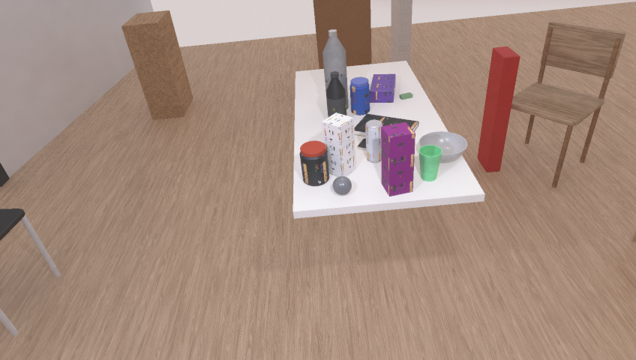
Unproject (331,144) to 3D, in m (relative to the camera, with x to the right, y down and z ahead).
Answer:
(0.040, -0.108, 1.326)

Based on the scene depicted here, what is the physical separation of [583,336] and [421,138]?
3.963 feet

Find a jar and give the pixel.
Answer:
[360,96]

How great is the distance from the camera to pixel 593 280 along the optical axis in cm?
210.3

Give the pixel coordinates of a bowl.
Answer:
(445, 144)

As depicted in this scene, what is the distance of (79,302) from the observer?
227.7 cm

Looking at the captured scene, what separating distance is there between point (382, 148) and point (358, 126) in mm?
383

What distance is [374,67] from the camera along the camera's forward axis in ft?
6.956

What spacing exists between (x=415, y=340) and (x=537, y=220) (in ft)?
3.600

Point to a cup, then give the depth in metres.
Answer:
(429,162), 1.273 metres

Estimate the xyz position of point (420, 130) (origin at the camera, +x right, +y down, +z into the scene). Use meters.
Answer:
(0.369, -0.177, 1.577)

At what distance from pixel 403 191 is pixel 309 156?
29.4cm

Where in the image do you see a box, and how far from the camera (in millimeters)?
[382,88], 1785 millimeters

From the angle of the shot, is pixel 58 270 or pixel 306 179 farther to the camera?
pixel 58 270

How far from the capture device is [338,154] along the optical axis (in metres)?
1.326

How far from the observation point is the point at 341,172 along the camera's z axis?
1360mm

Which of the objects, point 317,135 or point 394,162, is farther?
point 317,135

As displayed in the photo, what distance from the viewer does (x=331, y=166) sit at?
1.377 m

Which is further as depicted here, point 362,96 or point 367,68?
point 367,68

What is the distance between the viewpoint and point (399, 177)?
124.4 cm

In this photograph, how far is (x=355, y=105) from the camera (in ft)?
5.560
